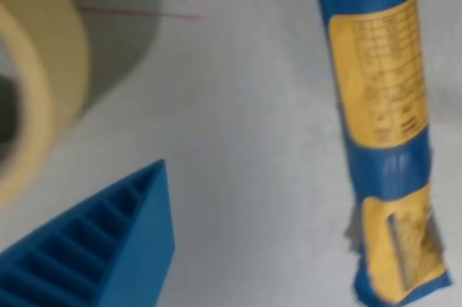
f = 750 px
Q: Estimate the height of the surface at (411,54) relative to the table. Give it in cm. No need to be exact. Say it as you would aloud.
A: Three centimetres
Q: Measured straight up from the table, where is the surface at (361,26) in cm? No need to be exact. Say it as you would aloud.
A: Three centimetres
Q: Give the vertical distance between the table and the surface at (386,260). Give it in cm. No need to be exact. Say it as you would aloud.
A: Three centimetres
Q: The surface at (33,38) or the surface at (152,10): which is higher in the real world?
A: The surface at (33,38)
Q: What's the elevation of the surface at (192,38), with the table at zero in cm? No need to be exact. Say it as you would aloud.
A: Zero centimetres
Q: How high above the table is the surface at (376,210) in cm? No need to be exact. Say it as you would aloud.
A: Three centimetres
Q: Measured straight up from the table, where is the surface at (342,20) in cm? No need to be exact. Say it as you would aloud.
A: Three centimetres
